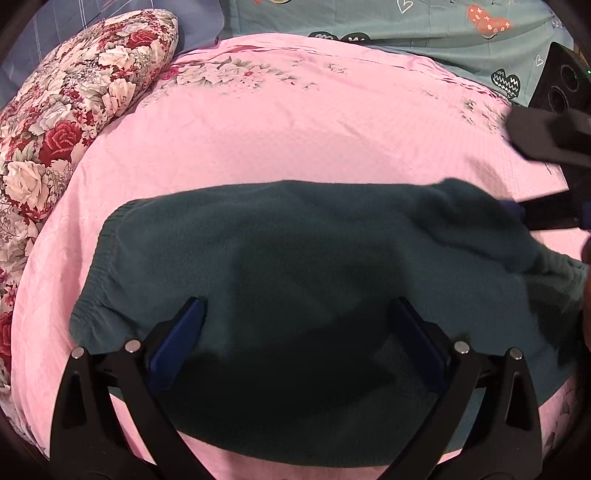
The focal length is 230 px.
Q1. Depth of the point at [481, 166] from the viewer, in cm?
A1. About 19.3 cm.

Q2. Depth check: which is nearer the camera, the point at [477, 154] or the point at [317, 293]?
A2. The point at [317, 293].

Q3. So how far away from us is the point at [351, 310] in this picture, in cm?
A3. About 11.0 cm.

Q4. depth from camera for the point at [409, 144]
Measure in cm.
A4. About 20.1 cm.

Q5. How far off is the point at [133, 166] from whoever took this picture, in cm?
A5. About 18.4 cm.

